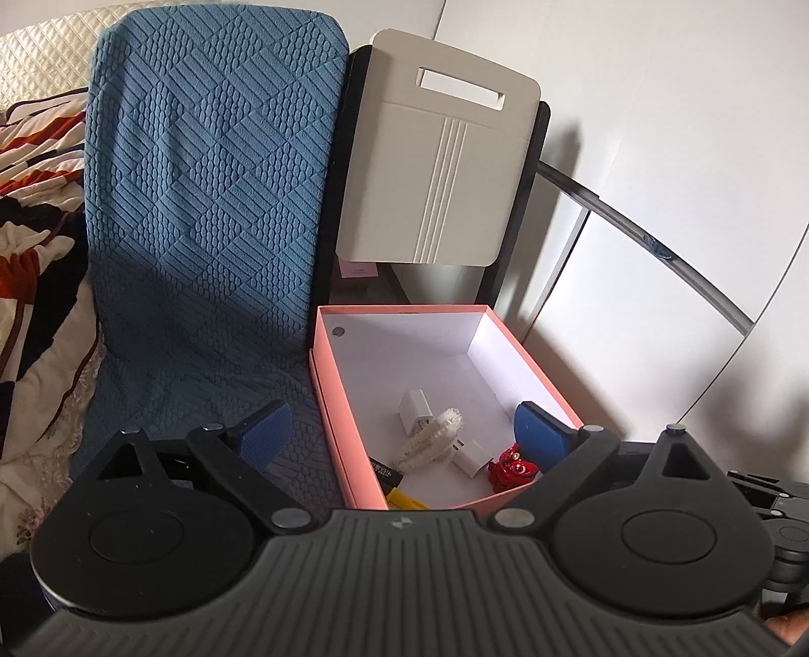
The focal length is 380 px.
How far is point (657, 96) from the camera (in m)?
0.435
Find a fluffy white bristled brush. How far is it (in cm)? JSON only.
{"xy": [430, 437], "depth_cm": 47.9}
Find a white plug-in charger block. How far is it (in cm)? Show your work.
Pixel: (413, 407)
Edge pixels: (406, 391), (421, 428)
Size in pixels = sqrt((421 - 406)^2 + (428 - 391)^2) = 40 px
True size ≈ 5.7 cm
Distance = focal length * true size / size in pixels = 380 * 5.7 / 40 = 54.1 cm
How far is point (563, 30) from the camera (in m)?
0.597
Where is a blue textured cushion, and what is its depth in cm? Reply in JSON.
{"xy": [203, 202], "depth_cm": 42.9}
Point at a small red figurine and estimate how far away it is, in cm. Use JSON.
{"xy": [511, 468], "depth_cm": 44.3}
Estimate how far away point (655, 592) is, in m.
0.035
